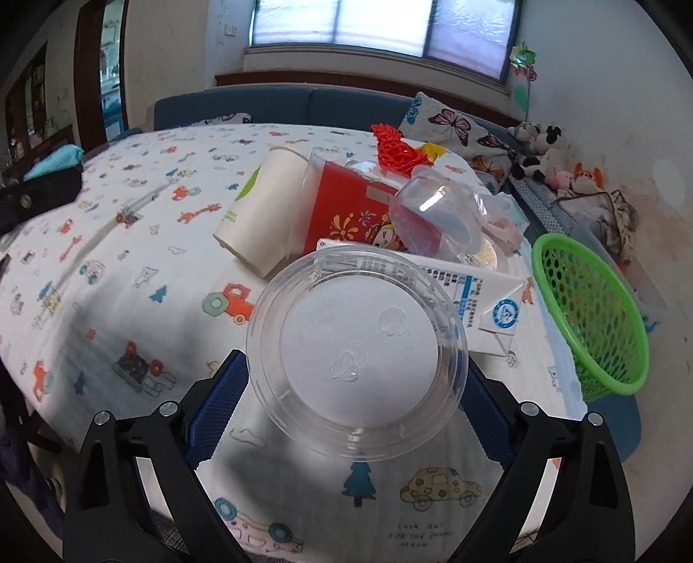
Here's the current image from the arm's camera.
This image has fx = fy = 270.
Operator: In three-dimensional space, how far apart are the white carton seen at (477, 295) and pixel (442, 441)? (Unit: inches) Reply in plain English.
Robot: The vector from the white carton seen at (477, 295) to pixel (442, 441) has a length of 3.5 in.
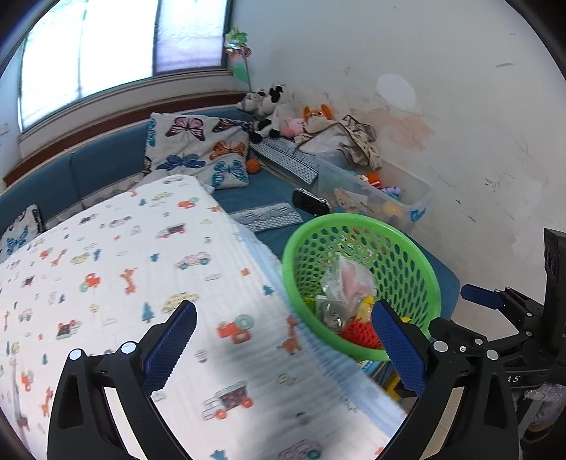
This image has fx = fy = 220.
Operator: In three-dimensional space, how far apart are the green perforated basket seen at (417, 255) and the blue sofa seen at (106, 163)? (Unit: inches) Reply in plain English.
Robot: The vector from the green perforated basket seen at (417, 255) to the blue sofa seen at (106, 163) has a length of 53.2 in.
